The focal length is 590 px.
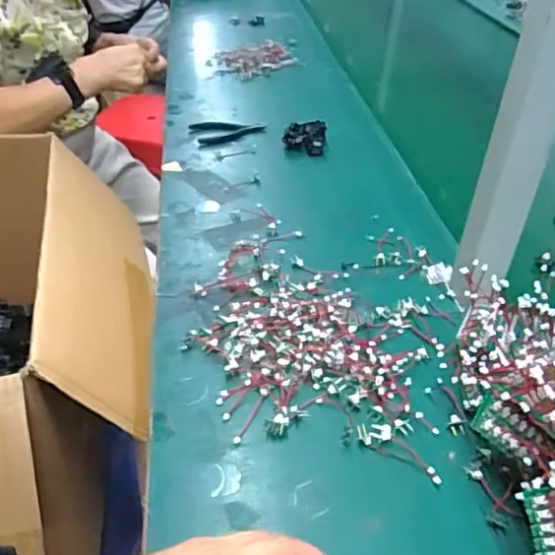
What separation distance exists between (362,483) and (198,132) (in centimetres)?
62.5

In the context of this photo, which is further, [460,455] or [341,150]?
[341,150]

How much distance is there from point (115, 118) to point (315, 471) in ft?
4.577

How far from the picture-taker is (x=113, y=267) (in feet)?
2.615

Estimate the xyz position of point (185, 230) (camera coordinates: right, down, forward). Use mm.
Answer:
(-109, -55, 694)

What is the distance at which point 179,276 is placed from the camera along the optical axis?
0.626 meters

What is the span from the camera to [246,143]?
0.886 m

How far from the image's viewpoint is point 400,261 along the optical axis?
25.71 inches

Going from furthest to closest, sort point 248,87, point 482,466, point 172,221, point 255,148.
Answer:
point 248,87
point 255,148
point 172,221
point 482,466

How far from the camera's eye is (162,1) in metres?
1.771

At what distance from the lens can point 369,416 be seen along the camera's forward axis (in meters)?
0.482

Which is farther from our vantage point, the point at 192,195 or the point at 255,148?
the point at 255,148

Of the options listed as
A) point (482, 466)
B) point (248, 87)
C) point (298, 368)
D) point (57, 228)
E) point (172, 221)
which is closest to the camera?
point (482, 466)

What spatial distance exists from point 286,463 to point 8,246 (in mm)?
721

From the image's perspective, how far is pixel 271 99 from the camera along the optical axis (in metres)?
1.033

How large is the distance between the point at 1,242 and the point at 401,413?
76.1cm

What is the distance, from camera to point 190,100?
1.007m

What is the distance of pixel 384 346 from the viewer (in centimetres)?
54.8

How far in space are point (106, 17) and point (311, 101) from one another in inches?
42.09

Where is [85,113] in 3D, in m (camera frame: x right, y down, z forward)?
(-0.374, -0.319, 1.144)

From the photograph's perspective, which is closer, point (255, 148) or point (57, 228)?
point (57, 228)

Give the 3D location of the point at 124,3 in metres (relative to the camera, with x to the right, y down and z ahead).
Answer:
(-0.457, -0.818, 1.754)

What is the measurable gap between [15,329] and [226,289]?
1.785ft
